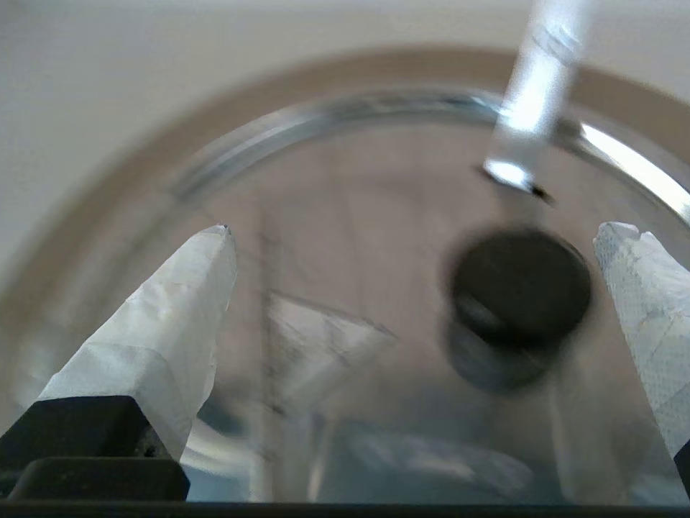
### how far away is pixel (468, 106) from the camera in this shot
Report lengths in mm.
217mm

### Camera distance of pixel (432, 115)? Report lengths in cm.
22.0cm

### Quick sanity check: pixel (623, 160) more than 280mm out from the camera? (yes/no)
no

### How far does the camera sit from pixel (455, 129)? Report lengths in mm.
213mm

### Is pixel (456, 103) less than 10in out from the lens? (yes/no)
yes

